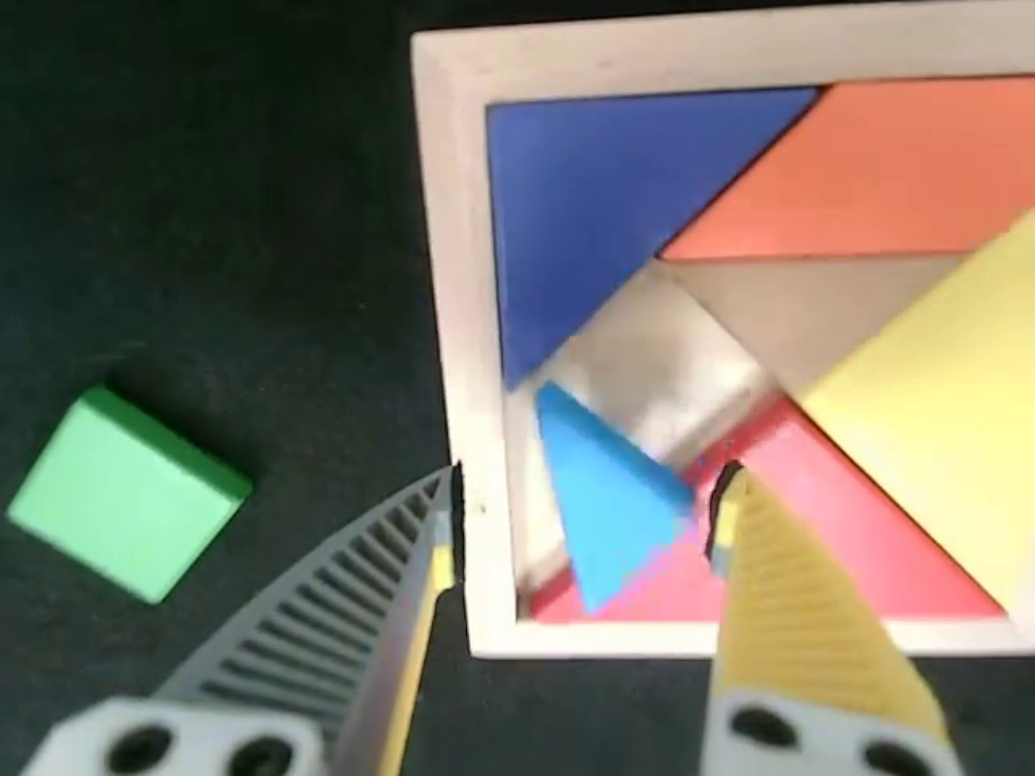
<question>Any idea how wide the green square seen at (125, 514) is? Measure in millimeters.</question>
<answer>about 36 millimetres</answer>
